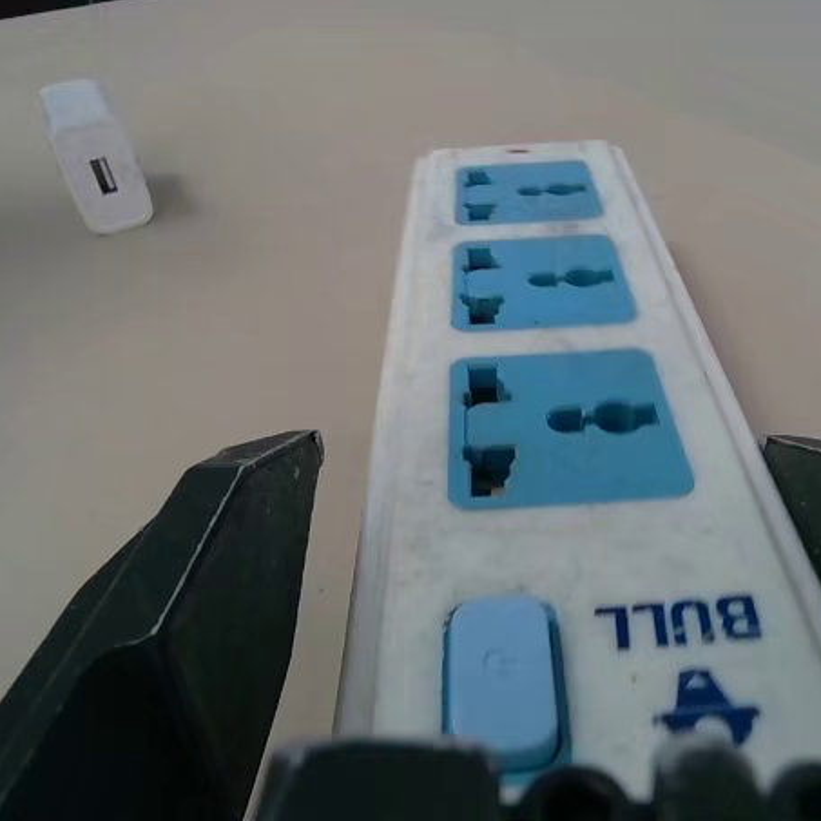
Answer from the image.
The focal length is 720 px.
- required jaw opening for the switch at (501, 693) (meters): 0.01
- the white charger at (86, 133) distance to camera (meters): 0.23
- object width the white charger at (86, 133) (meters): 0.02
